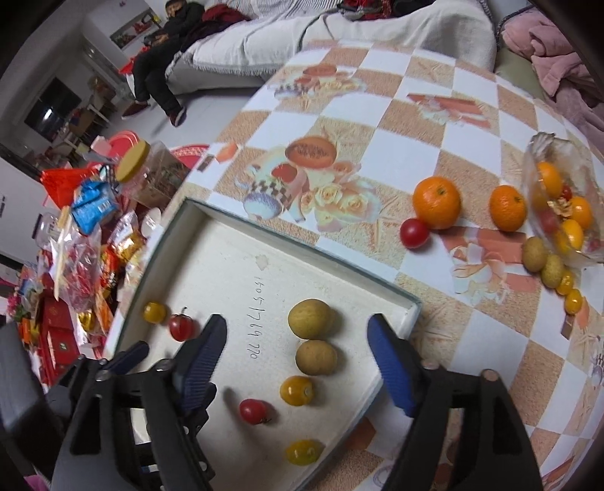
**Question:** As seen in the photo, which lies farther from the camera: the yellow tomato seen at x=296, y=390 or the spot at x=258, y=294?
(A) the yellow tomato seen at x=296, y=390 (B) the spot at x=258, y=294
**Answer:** B

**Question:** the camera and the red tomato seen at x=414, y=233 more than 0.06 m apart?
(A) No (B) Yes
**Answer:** B

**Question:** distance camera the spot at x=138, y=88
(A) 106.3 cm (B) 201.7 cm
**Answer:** A

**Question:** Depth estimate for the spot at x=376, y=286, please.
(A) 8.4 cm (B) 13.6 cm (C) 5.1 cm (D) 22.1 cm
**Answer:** B

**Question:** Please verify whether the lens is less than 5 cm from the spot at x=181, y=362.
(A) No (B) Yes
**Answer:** A

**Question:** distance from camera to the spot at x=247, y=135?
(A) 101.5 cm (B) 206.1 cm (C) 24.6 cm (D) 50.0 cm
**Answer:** C

